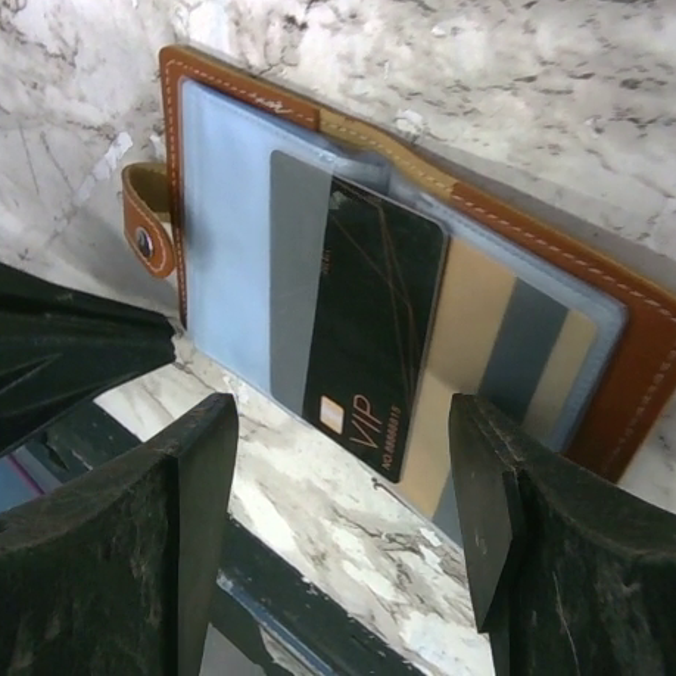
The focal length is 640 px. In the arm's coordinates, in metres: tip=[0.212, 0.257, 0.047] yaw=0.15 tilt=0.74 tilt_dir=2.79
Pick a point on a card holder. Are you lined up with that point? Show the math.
Card holder: pixel (653, 352)
Going straight down, the gripper lands at: (400, 363)
Error right in the image ≈ 0.057 m
Error up in the image ≈ 0.025 m
Image right, in the arm's axes = (cos(yaw), sin(yaw)) = (cos(0.15), sin(0.15)) = (0.989, 0.149)
Image up, in the arm's axes = (-sin(yaw), cos(yaw)) = (-0.149, 0.989)
Move = error right × image right + error up × image up = 0.057 × (0.989, 0.149) + 0.025 × (-0.149, 0.989) = (0.053, 0.033) m
Goal = tip + move = (0.212, 0.257) + (0.053, 0.033) = (0.265, 0.290) m
Length of the move = √(0.053² + 0.033²) = 0.062 m
Lined up (within 0.02 m)? 0.062 ≥ 0.02, so no
